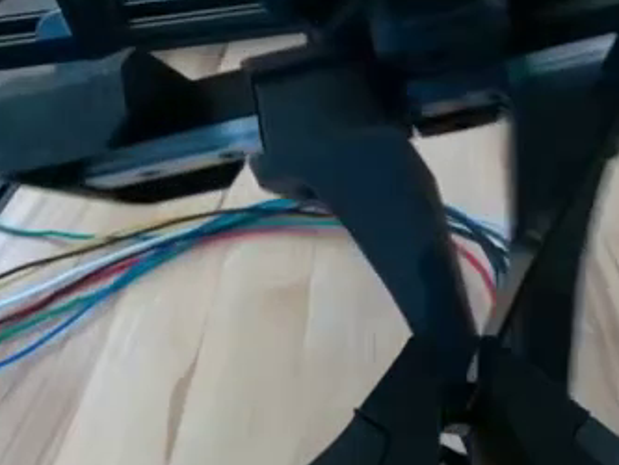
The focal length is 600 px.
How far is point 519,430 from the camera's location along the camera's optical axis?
68 millimetres

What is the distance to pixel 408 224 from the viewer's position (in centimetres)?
9.8

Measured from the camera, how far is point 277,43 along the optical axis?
48.8cm

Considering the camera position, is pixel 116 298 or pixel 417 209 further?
pixel 116 298

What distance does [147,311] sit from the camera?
28.4 cm

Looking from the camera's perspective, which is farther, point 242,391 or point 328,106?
point 242,391

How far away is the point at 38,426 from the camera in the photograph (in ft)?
0.810

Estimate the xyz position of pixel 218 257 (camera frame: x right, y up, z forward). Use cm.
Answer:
(-4.3, -1.3, 30.2)

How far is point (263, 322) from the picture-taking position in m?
0.264

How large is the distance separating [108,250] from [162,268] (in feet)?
0.122

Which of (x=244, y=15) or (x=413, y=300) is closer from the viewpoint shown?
(x=413, y=300)

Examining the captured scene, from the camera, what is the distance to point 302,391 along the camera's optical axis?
0.231 m

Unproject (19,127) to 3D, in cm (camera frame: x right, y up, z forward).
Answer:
(-5.7, 2.1, 13.0)

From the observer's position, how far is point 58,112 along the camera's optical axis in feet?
0.426

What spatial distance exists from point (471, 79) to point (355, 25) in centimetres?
2.0

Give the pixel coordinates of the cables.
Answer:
(73,294)

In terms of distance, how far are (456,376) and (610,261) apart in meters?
0.188

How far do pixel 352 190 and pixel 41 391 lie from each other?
20.9 cm
